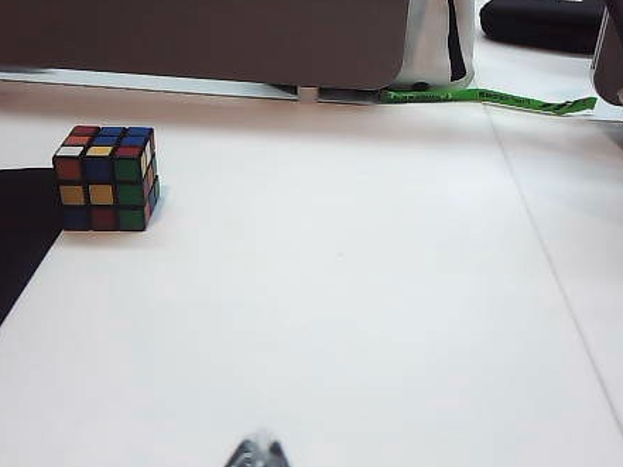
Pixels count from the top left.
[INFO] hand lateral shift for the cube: Left 5.6 inches
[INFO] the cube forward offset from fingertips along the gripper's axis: 12.3 inches
